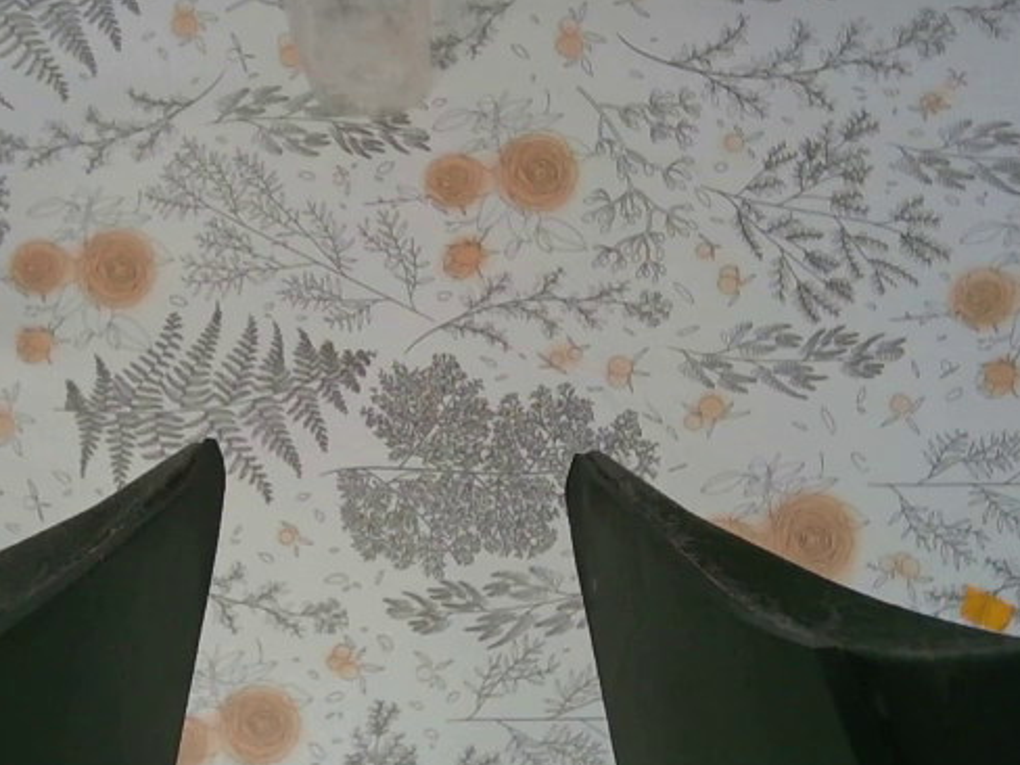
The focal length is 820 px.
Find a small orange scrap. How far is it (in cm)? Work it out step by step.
Position in the image: (985, 605)
Opposite edges: (961, 601), (1013, 618)
Size in the image = √((1013 - 961)² + (618 - 601)²) = 55 px
Physical size ≈ 2.5 cm
Distance from the camera = focal length · physical size / size in the image = 820 · 2.5 / 55 = 37.3 cm
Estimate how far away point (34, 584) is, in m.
0.083
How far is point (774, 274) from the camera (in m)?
0.397
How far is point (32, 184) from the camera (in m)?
0.419
